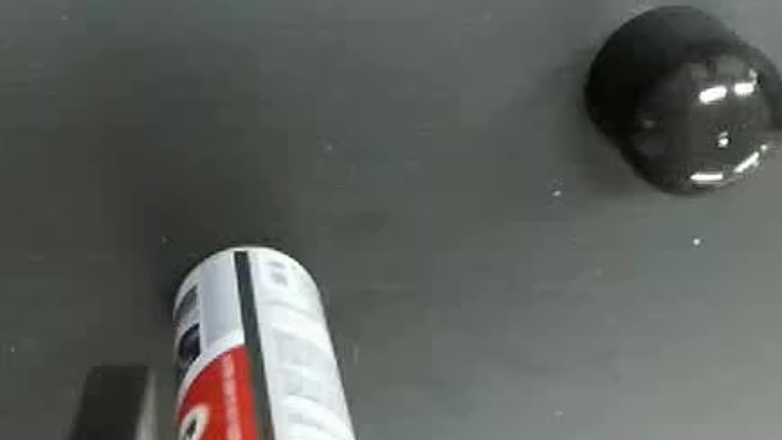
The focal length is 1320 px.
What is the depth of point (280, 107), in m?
0.441
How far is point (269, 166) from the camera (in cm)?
45.0
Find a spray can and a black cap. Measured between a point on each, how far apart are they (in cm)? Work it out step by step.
Spray can: pixel (276, 392), depth ≈ 37.2 cm
Black cap: pixel (692, 105), depth ≈ 40.1 cm
Gap in the image plane ≈ 15.2 cm
Depth gap = 40.1 - 37.2 = 2.9 cm
Distance = √(gap in the image plane² + depth gap²) = √(15.2² + 2.9²) = 15.5 cm
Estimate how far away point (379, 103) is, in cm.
44.3
